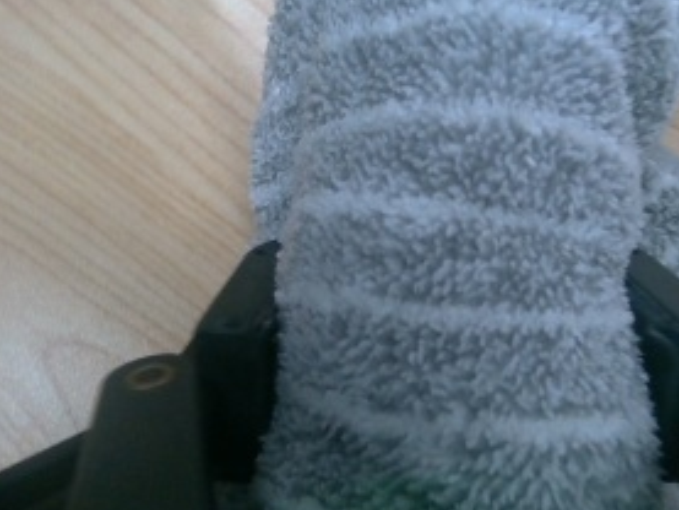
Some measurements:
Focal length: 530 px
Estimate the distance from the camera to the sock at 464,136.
about 7.2 centimeters

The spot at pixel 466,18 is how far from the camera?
about 7.6 centimeters

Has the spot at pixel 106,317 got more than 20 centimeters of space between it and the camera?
nope

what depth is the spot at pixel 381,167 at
about 7.4 centimeters

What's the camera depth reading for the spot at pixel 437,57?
about 7.5 centimeters

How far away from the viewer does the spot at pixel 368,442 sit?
about 6.8 centimeters

